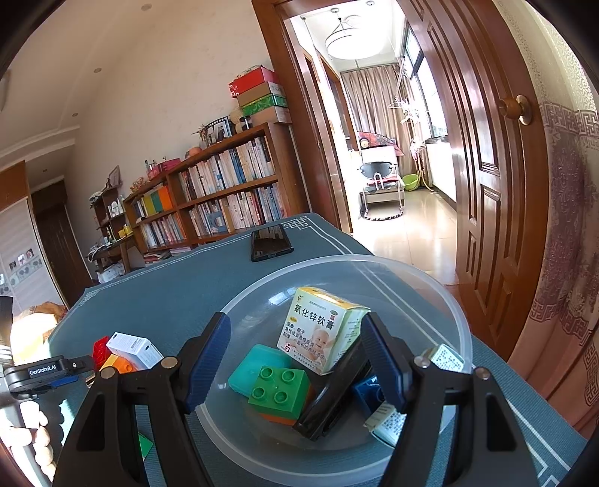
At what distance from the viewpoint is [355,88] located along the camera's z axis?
3.704m

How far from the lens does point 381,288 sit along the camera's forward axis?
227 mm

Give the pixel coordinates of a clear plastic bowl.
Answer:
(423, 285)

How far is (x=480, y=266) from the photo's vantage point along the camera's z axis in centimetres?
75.3

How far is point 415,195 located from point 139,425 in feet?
13.625

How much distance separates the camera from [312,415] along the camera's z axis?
0.389 ft

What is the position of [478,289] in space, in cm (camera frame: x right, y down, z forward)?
(82.3, 14.8, 78.4)

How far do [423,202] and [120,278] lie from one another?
3.575 metres

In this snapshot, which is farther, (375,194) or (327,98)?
(375,194)

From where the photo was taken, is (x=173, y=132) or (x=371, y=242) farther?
(x=371, y=242)

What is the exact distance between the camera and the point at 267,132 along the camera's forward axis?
0.942 metres

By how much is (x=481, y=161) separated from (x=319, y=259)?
82.9 cm

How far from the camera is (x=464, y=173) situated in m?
0.828

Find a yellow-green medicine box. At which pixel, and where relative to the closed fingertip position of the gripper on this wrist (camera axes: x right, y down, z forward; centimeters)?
(322,330), offset (1.7, 1.1, 1.5)

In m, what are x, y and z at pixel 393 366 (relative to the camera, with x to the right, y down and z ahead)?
(0.035, 0.040, 0.071)

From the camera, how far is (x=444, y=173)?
110.04 inches

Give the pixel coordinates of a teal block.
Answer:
(255, 367)

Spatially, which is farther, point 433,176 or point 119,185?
point 433,176

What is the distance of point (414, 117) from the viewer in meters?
3.274

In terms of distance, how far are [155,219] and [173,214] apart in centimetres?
28.2

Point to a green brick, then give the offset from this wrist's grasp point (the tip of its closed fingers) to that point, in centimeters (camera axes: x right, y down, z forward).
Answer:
(279, 390), offset (-1.1, 4.7, -0.3)
